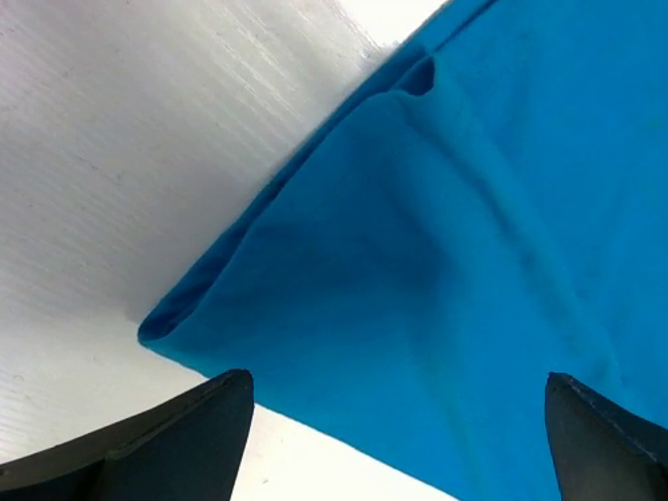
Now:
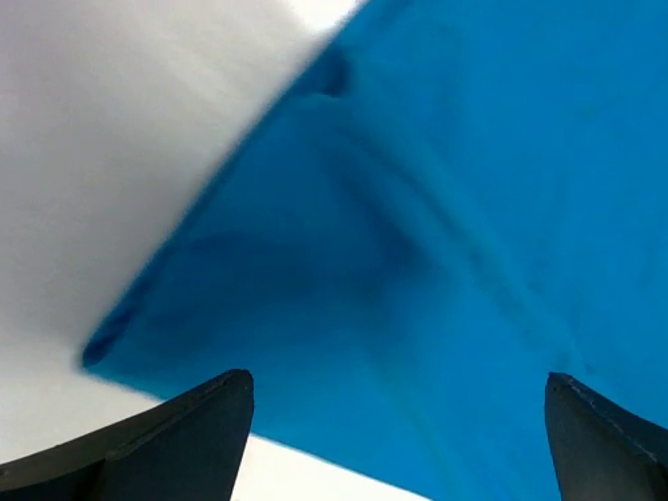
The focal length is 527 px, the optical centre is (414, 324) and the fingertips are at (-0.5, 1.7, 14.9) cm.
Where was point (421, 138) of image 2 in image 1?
[489, 140]
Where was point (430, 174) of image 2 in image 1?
[493, 176]
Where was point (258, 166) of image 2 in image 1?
[330, 158]
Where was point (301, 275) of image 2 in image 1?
[355, 268]
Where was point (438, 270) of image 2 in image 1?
[487, 271]
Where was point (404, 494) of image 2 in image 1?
[430, 491]
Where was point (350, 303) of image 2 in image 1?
[397, 298]
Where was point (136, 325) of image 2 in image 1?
[201, 302]
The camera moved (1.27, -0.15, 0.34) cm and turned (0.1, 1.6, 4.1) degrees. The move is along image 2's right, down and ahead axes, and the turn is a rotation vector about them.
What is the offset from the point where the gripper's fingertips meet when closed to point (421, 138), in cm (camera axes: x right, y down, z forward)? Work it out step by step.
In image 1: (489, 140)
Lens distortion: small
Without the rotation = (489, 140) rotated by (-0.1, -1.6, -4.1) degrees = (461, 137)
Disparity in x = 461 − 421 = 40 px
Pixels from centre = 461 − 414 = 47 px
Depth = (focal length × move right − pixels from centre × move ahead) ÷ disparity = (527 × 1.27 − 47 × 0.34) ÷ 40 = (669.29 − 15.98) ÷ 40 = 653.31 ÷ 40 = 16.3 cm
Right of the camera = (x − centre x) × depth ÷ focal length = (421 − 414) × 16.3 ÷ 527 = 0.2 cm
Down from the camera = (y − centre y) × depth ÷ focal length = (138 − 324) × 16.3 ÷ 527 = -5.8 cm
From the fingertips = (right, down, depth) − fingertips = (0.2, -5.8, 16.3) − (-0.5, 1.7, 14.9) = (0.7, -7.5, 1.4) cm
Between the fingers? no
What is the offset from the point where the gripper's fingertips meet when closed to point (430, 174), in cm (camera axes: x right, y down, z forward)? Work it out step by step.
In image 1: (493, 176)
Lens distortion: small
Without the rotation = (493, 176) rotated by (-0.1, -1.6, -4.1) degrees = (467, 173)
Disparity in x = 467 − 430 = 37 px
Pixels from centre = 467 − 414 = 53 px
Depth = (focal length × move right − pixels from centre × move ahead) ÷ disparity = (527 × 1.27 − 53 × 0.34) ÷ 37 = (669.29 − 18.02) ÷ 37 = 651.27 ÷ 37 = 17.6 cm
Right of the camera = (x − centre x) × depth ÷ focal length = (430 − 414) × 17.6 ÷ 527 = 0.5 cm
Down from the camera = (y − centre y) × depth ÷ focal length = (174 − 324) × 17.6 ÷ 527 = -5.0 cm
From the fingertips = (right, down, depth) − fingertips = (0.5, -5.0, 17.6) − (-0.5, 1.7, 14.9) = (1.0, -6.7, 2.7) cm
Between the fingers? no
